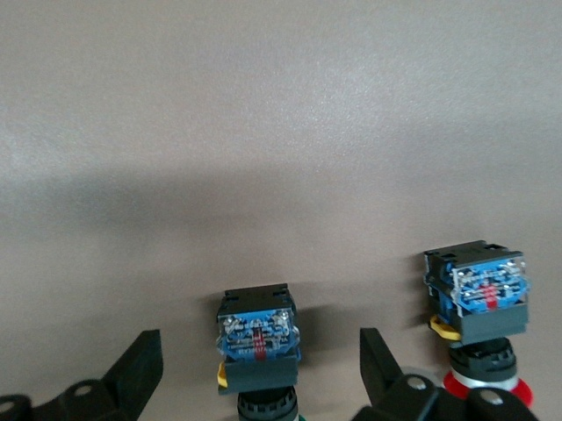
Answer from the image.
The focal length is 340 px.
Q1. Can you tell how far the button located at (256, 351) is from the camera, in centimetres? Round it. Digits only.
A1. 15

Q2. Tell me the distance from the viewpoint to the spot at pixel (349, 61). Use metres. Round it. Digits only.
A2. 0.16

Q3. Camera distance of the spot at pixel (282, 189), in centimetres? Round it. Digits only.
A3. 16

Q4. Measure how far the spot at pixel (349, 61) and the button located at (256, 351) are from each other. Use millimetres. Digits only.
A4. 138

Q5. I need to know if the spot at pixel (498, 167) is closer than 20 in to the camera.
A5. yes

